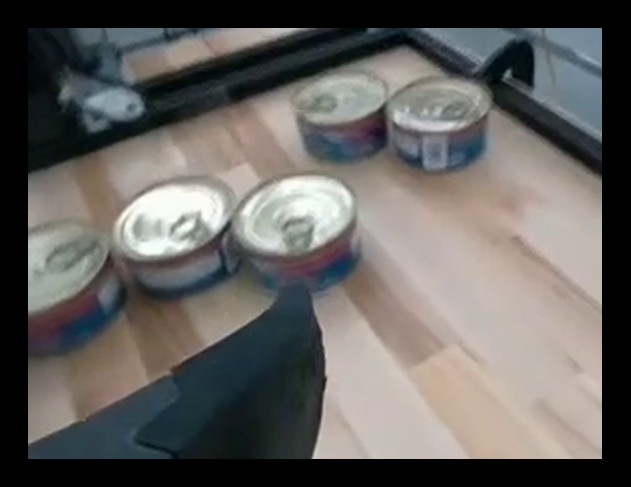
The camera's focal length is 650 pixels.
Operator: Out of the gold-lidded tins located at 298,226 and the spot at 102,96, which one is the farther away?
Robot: The spot at 102,96
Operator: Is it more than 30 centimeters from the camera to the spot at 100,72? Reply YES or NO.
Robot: YES
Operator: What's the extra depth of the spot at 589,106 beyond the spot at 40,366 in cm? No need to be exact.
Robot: 159 centimeters
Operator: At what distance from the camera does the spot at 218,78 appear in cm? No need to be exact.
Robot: 70 centimeters
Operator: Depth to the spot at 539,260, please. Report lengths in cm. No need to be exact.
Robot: 44 centimeters
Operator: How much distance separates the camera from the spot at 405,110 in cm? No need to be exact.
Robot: 53 centimeters
